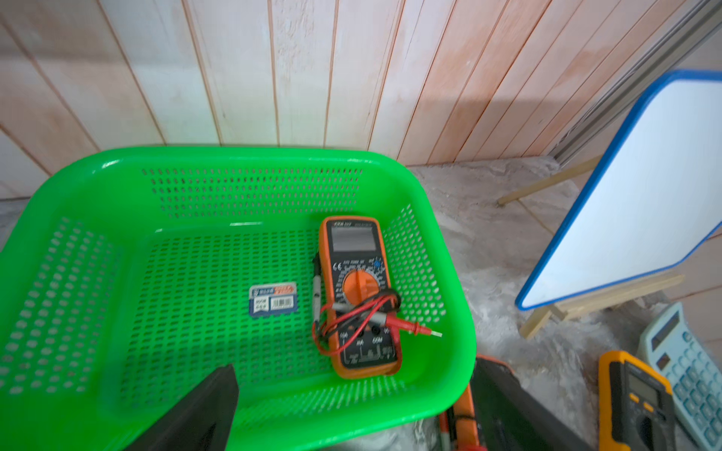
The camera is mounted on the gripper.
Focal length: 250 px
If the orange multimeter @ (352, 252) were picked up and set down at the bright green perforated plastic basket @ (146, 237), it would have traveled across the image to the left.
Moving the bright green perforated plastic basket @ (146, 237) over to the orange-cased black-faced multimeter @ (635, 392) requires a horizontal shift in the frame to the right.
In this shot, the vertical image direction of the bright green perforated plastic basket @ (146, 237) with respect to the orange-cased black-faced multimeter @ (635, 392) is up.
